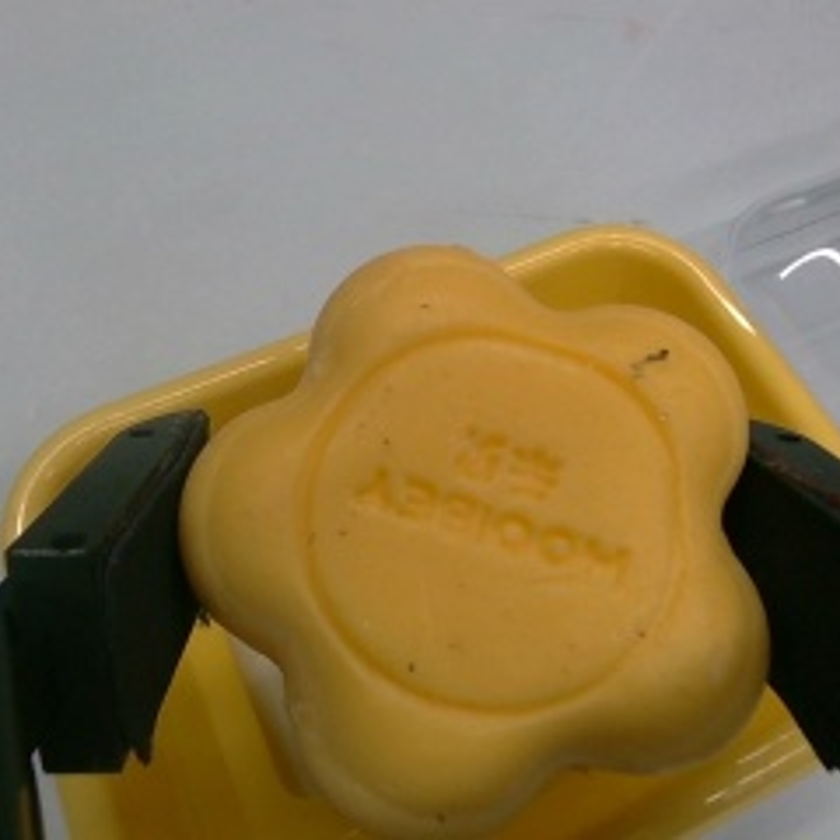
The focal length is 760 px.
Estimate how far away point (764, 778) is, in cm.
10.1
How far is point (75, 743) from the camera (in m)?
0.07
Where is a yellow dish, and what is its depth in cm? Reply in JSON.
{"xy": [211, 792], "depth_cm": 12.2}
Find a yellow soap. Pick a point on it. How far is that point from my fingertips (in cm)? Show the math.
Where the fingertips would meet: pixel (443, 471), depth ~ 11.4 cm
Yellow soap: pixel (456, 547), depth ~ 6.5 cm
Forward = object depth - fingertip depth = 6.5 - 11.4 = -4.9 cm
Right of the fingertips ~ -0.3 cm
Down from the fingertips ~ 0.3 cm
Distance = sqrt(forward**2 + right**2 + down**2) = sqrt((-4.9)**2 + (-0.3)**2 + 0.3**2) = 4.9 cm
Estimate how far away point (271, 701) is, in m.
0.13
